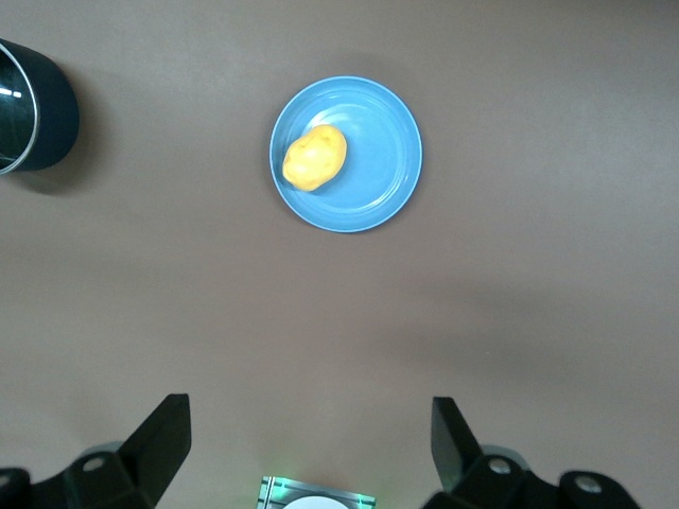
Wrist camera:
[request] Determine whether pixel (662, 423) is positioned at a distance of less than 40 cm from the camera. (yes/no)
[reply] no
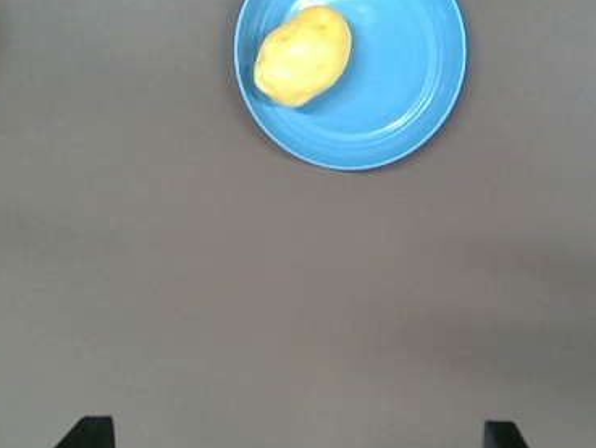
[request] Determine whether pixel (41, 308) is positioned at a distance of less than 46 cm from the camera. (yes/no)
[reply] no
